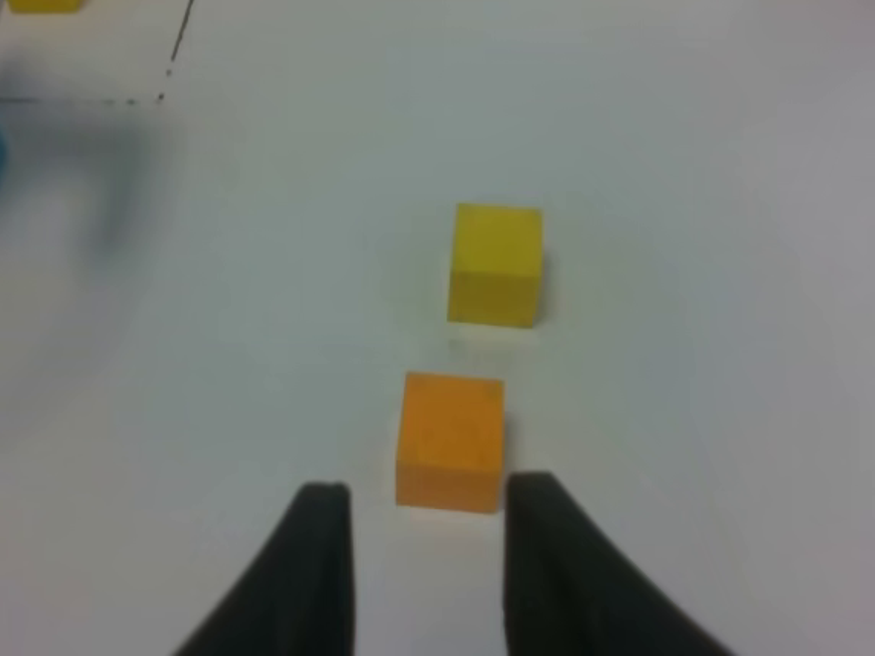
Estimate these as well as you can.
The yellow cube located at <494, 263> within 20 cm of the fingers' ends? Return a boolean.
False
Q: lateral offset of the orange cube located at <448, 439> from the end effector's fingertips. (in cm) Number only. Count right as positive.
2.7
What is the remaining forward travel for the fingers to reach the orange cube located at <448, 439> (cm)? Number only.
21.2
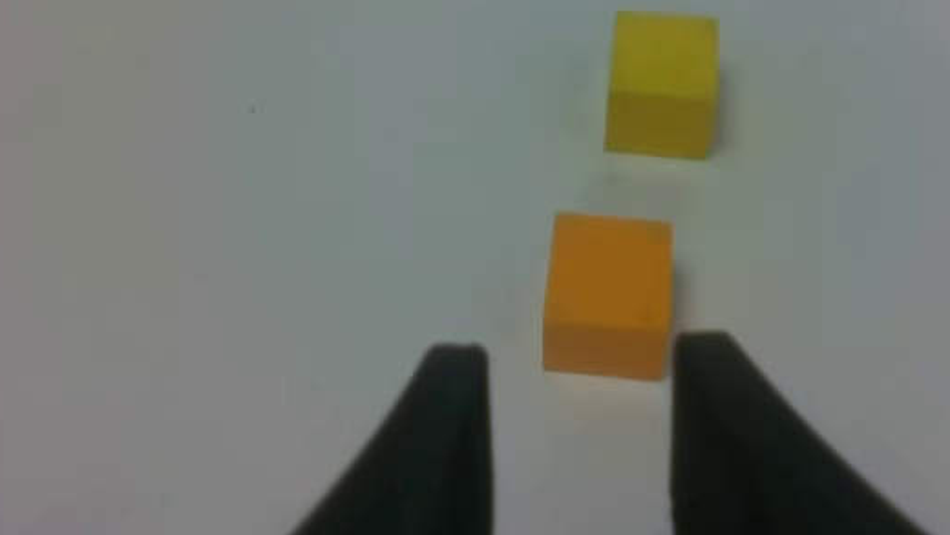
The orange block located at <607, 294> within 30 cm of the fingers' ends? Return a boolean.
True
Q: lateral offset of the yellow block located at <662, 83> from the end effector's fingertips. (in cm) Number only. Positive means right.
5.4
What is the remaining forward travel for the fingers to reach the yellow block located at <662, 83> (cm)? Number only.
28.5
